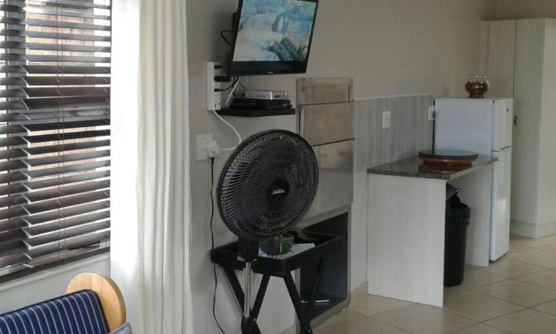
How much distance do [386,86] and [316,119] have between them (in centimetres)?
100

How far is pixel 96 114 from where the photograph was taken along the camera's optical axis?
9.42 feet

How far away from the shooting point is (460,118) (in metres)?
5.62

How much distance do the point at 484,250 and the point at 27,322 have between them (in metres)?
4.12

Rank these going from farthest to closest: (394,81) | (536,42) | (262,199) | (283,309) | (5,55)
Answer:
(536,42) > (394,81) > (283,309) > (262,199) > (5,55)

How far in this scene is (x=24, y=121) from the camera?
2.58m

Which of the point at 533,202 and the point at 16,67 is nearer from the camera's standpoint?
the point at 16,67

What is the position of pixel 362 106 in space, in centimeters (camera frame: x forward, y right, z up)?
(466, 56, 40)

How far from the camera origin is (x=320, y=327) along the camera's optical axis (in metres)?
4.35

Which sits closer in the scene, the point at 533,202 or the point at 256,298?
the point at 256,298

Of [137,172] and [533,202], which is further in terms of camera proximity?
[533,202]

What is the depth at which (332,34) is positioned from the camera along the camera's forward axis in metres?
4.31

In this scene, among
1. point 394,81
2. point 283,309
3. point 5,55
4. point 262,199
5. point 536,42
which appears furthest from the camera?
point 536,42

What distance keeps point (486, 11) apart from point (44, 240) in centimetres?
515

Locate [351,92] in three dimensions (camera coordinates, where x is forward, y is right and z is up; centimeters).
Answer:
(452, 47, 48)

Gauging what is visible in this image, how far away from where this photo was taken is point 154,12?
2.79 metres

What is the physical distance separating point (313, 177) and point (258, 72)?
0.62 m

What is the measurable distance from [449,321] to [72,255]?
101 inches

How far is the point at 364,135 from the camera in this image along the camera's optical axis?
4729 millimetres

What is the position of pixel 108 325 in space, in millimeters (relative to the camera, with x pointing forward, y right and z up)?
(2449, -570, -534)

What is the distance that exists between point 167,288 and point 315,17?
171 centimetres

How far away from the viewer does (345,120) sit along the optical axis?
14.7 ft

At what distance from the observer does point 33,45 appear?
2588 mm
